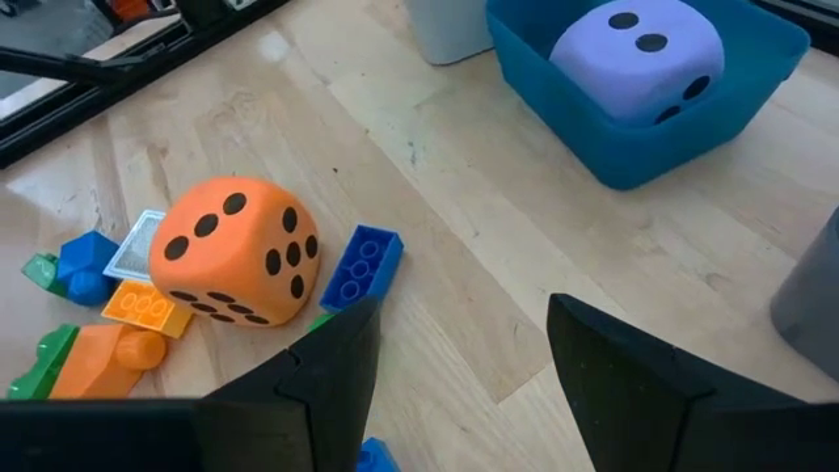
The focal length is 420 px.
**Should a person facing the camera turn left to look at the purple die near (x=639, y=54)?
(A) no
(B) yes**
B

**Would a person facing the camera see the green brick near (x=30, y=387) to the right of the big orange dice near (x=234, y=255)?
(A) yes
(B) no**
A

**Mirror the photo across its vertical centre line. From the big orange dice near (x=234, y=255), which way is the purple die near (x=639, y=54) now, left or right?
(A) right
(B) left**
B

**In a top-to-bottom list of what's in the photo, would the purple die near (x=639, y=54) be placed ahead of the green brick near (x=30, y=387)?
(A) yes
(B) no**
A

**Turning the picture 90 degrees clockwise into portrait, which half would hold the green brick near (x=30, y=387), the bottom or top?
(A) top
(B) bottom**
A

